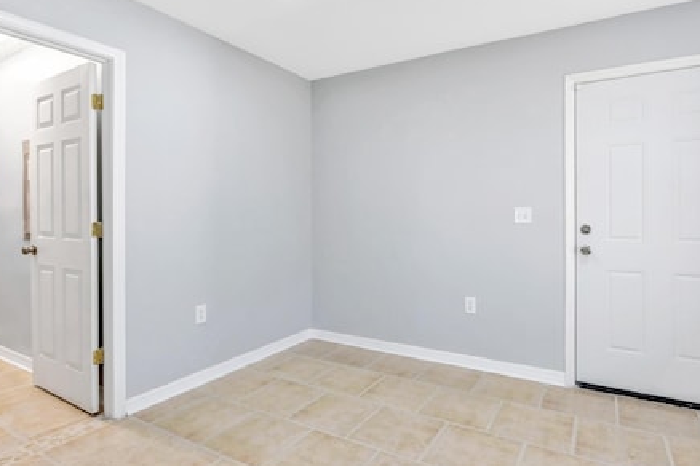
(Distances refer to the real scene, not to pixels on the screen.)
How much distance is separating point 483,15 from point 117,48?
218 cm

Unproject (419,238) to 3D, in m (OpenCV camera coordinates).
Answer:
(0.59, 0.04, 3.28)

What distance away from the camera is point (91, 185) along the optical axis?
2.49 meters

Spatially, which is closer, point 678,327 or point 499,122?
point 678,327

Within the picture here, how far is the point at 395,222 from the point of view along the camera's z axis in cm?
340

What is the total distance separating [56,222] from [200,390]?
1.42 meters

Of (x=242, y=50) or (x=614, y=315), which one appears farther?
(x=242, y=50)

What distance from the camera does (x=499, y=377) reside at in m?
2.87

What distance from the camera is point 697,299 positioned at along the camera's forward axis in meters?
2.24

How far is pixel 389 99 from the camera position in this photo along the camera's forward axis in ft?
11.0

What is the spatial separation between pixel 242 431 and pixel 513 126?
2592mm

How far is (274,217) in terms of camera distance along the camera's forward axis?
11.5 ft

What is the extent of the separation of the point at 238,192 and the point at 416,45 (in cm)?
174

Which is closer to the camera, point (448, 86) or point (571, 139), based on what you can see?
point (571, 139)

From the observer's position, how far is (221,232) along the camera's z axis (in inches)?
120

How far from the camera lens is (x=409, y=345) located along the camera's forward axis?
3354 millimetres

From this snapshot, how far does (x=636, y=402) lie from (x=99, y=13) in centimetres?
386

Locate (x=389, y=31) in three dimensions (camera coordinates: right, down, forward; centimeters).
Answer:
(28, -139, 269)

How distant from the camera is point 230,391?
2809 millimetres

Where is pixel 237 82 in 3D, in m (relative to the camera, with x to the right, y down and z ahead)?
(-0.83, -1.15, 3.09)

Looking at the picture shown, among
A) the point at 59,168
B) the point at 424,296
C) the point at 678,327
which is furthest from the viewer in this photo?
the point at 424,296

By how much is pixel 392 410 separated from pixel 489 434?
58 centimetres

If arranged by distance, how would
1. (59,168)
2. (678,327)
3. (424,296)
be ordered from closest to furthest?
1. (678,327)
2. (59,168)
3. (424,296)
